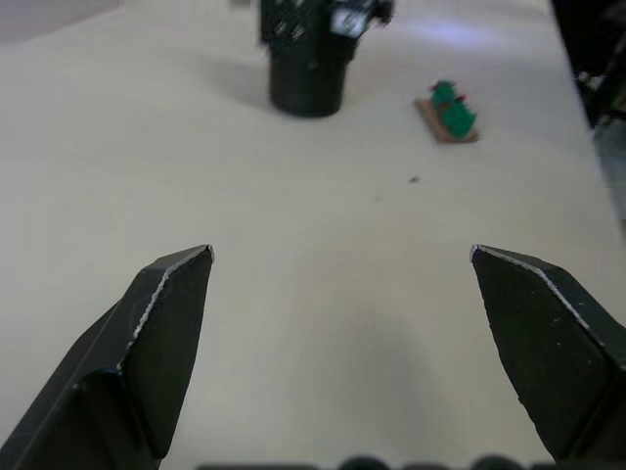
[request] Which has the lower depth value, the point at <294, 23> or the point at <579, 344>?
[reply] point at <579, 344>
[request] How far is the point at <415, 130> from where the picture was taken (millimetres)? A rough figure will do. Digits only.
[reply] 243
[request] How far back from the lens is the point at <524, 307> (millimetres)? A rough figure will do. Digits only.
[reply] 78
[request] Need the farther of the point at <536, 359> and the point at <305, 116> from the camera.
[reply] point at <305, 116>
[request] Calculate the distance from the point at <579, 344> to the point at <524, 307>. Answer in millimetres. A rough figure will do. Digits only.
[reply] 15
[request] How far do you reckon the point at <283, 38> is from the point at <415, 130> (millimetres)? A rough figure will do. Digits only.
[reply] 96
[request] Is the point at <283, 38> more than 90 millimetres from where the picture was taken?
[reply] Yes.
